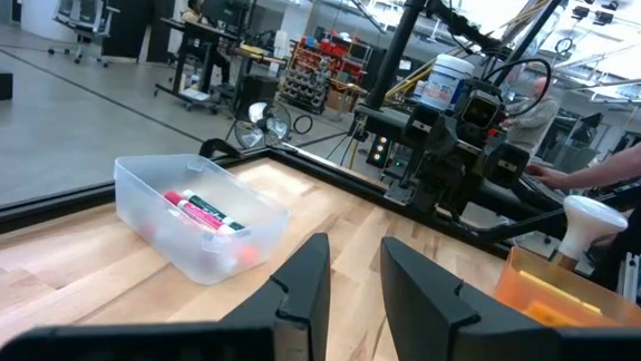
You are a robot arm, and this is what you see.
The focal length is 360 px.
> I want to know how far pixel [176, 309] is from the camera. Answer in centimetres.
31.0
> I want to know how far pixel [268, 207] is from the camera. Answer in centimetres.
45.5
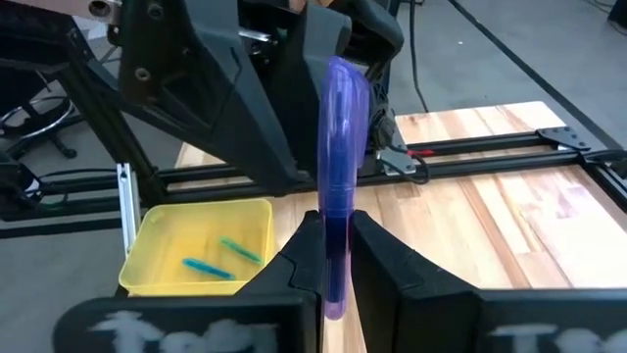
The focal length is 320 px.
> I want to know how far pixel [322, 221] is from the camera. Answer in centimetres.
9.8
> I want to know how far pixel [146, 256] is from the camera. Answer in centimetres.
44.3
